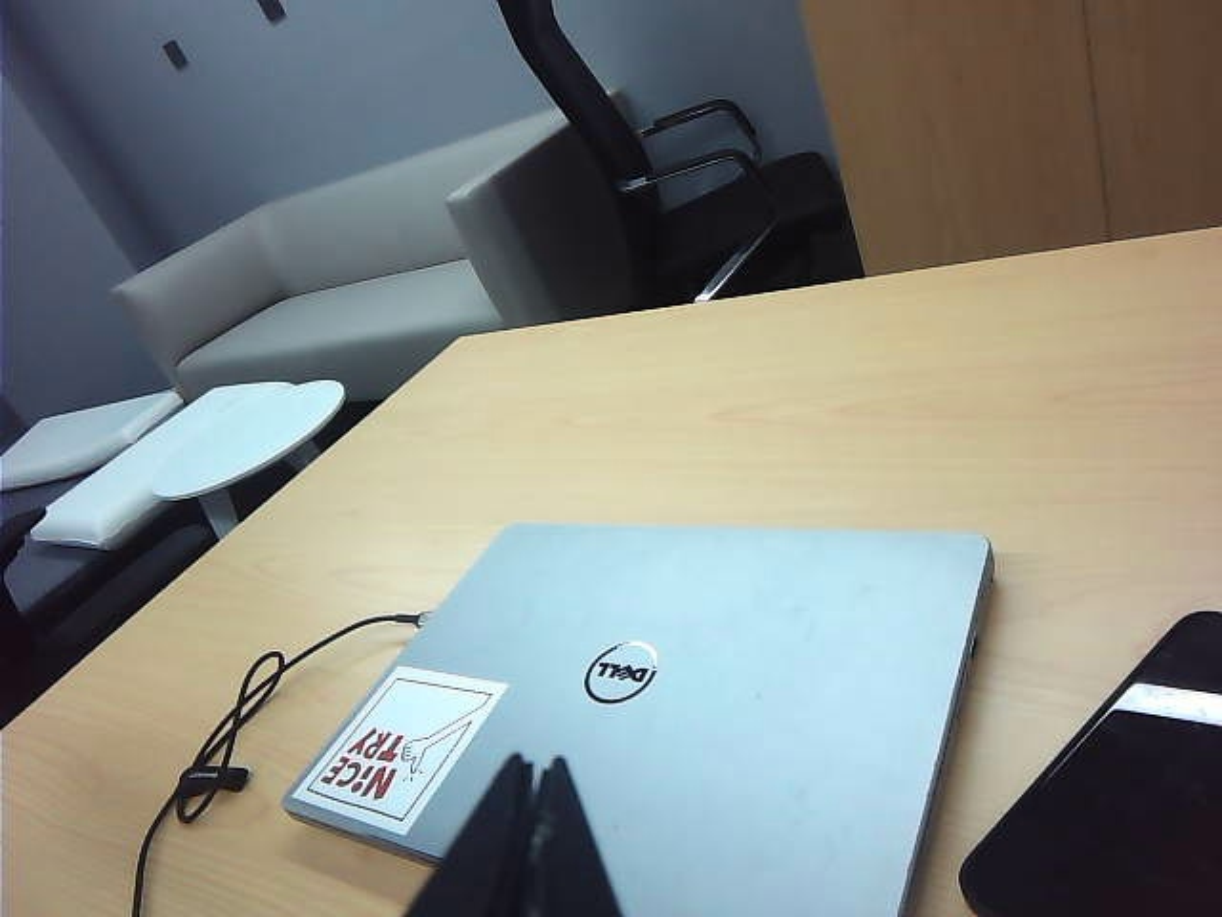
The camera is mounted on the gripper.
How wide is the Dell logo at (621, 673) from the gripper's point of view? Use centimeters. around 4.0 cm
